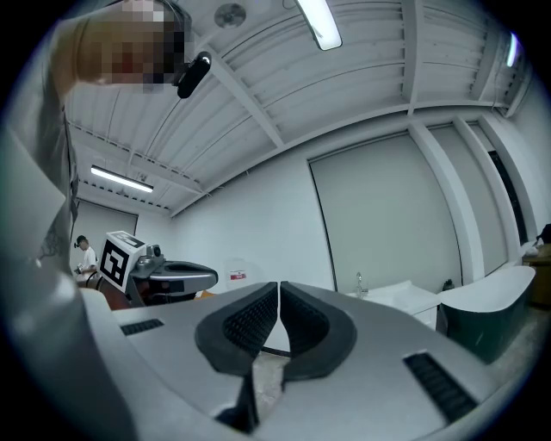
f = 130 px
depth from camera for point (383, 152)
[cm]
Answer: Roughly 129.0 centimetres from the viewpoint.
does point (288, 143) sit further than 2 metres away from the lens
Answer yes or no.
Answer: no
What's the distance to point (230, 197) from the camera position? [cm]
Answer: About 220.1 centimetres.
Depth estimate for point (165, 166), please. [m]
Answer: 1.773 metres or so.
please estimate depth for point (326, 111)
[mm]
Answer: Around 1316 millimetres.
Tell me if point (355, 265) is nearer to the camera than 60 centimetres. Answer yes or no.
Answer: no
